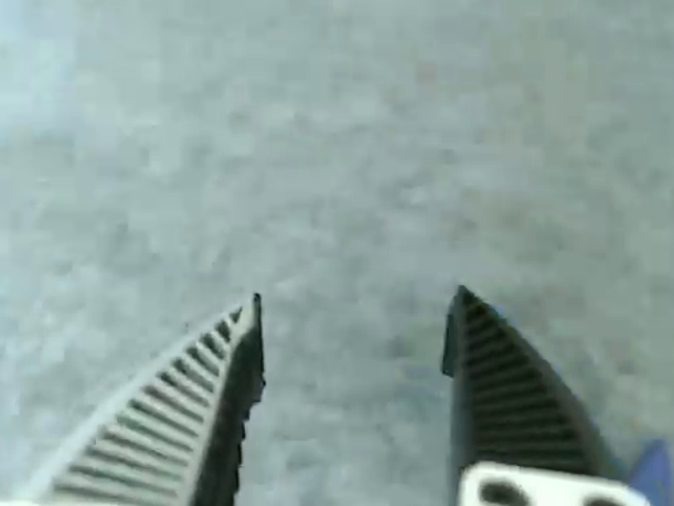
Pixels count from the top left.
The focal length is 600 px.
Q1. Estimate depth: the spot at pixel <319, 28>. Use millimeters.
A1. 254 mm.

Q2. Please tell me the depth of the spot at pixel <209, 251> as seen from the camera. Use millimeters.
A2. The spot at pixel <209, 251> sits about 222 mm away.

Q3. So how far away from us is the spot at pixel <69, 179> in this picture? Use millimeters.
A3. It's 227 mm away.

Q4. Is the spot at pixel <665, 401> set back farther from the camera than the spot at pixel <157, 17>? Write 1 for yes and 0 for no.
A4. 0

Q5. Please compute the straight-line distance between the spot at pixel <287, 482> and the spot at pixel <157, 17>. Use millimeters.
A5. About 191 mm.

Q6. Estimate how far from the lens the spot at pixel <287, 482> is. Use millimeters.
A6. Maybe 200 mm.

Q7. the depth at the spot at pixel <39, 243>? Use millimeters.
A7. The depth is 219 mm.

